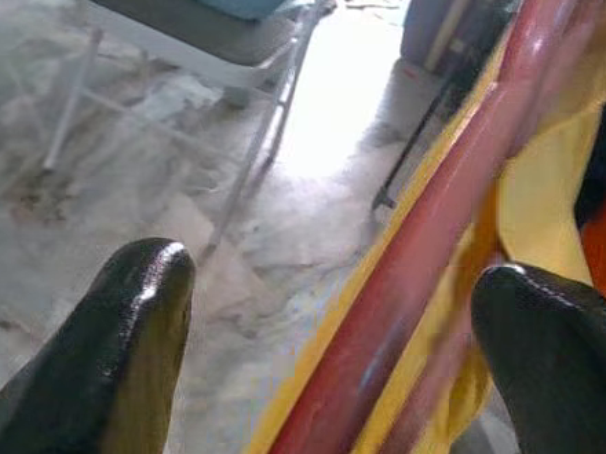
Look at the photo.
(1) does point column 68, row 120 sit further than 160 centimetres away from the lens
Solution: Nope
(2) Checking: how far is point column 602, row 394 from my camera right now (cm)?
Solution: 6.7 centimetres
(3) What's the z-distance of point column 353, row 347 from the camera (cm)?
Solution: 9.1 centimetres
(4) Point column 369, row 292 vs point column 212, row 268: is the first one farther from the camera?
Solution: Nope
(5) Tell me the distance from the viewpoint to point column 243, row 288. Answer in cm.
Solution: 112.3 centimetres
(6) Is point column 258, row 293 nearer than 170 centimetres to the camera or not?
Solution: Yep
